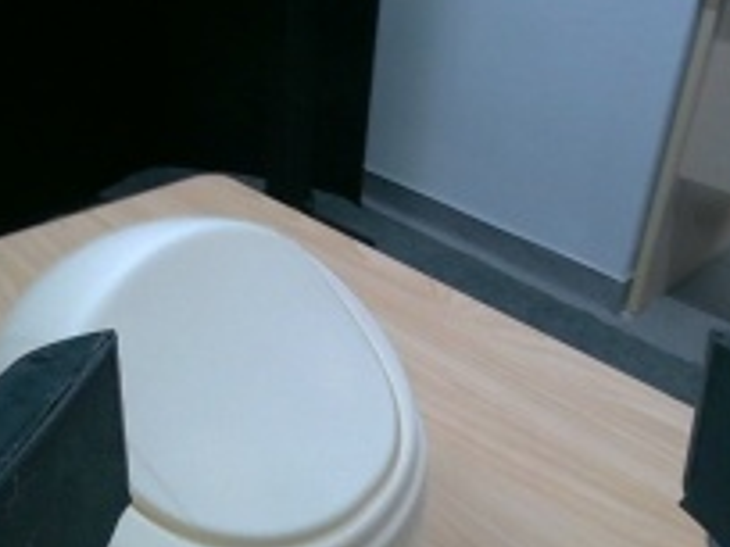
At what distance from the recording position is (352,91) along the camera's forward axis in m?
1.579

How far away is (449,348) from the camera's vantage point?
51.8 centimetres

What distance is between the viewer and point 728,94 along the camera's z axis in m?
1.442

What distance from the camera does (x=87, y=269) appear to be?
0.188 metres

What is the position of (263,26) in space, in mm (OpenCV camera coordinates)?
(-177, -423, 1362)

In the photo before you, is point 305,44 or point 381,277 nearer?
point 381,277

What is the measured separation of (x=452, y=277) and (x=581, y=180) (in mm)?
362

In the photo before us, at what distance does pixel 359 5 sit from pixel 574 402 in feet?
3.909

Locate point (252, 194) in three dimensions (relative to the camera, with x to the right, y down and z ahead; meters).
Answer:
(-0.103, -0.071, 0.710)

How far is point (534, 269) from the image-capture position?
6.055 ft

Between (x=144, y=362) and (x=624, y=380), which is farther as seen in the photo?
(x=624, y=380)

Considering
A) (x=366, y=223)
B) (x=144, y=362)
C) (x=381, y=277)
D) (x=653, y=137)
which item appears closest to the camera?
(x=144, y=362)

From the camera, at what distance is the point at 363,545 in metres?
0.194

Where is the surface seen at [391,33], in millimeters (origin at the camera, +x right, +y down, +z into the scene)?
(62, -568, 1894)

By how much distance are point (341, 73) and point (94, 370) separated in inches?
59.77

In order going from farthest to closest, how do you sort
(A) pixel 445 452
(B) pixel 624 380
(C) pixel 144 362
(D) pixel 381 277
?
(D) pixel 381 277, (B) pixel 624 380, (A) pixel 445 452, (C) pixel 144 362

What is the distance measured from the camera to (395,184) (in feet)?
6.747

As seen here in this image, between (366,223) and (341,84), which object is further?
(366,223)

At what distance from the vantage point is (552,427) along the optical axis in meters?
0.454

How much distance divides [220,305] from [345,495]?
0.058 m

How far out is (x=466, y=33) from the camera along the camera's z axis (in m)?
1.754

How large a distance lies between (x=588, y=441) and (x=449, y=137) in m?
1.506

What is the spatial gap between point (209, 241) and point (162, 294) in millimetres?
22
